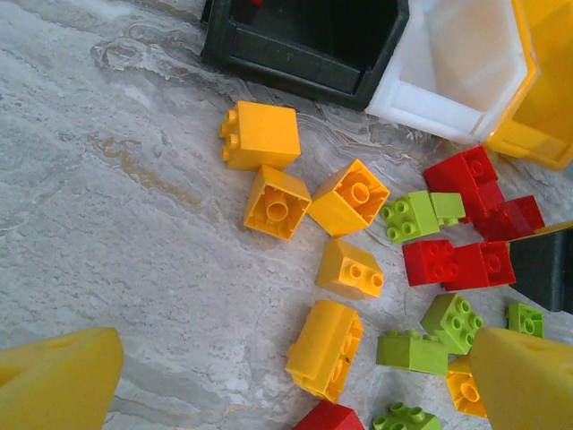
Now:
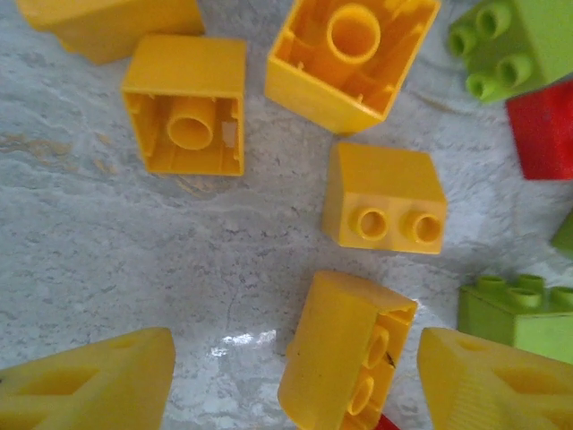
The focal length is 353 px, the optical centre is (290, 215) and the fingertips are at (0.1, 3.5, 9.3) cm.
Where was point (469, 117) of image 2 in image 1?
[387, 248]
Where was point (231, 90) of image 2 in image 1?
[306, 197]
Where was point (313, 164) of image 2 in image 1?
[316, 248]
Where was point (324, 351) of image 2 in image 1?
[326, 333]
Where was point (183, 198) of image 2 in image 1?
[250, 246]
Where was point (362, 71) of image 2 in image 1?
[360, 206]
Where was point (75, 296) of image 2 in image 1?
[171, 285]
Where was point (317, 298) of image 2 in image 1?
[322, 307]
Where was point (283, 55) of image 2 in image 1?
[337, 191]
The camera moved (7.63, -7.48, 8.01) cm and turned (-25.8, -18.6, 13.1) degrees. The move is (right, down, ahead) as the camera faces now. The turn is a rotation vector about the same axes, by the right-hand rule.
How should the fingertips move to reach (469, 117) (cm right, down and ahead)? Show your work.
Match in image 1: (387, 248)
Lens distortion: small
Without the rotation = (387, 248) rotated by (25.8, 18.6, -13.1) degrees = (530, 28)
Disparity in y = 28 - 117 = -89 px
Pixels from centre = 28 - 215 = -187 px
Depth = (focal length · move down - pixels from centre · move ahead) / disparity = (353 · (-7.48) - (-187) · 8.01) / (-89) = (-2640.44 - (-1497.87)) / (-89) = -1142.57 / (-89) = 12.8 cm
Right of the camera = (x - centre x) · depth / focal length = (469 - 290) · 12.8 / 353 = 6.5 cm
Down from the camera = (y - centre y) · depth / focal length = (117 - 215) · 12.8 / 353 = -3.6 cm
From the fingertips = (right, down, depth) - fingertips = (6.5, -3.6, 12.8) - (0.1, 3.5, 9.3) = (6.4, -7.1, 3.5) cm
Between the fingers? no
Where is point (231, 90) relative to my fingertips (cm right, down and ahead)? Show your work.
Match in image 1: (306, 197)
Lens distortion: small
Without the rotation = (306, 197) rotated by (25.8, 18.6, -13.1) degrees = (413, -6)
Disparity in x = 413 - 231 = 182 px
Pixels from centre = 413 - 290 = 123 px
Depth = (focal length · move right - pixels from centre · move ahead) / disparity = (353 · 7.63 - 123 · 8.01) / 182 = (2693.39 - 985.23) / 182 = 1708.16 / 182 = 9.4 cm
Right of the camera = (x - centre x) · depth / focal length = (231 - 290) · 9.4 / 353 = -1.6 cm
Down from the camera = (y - centre y) · depth / focal length = (90 - 215) · 9.4 / 353 = -3.3 cm
From the fingertips = (right, down, depth) - fingertips = (-1.6, -3.3, 9.4) - (0.1, 3.5, 9.3) = (-1.7, -6.8, 0.1) cm
Between the fingers? no
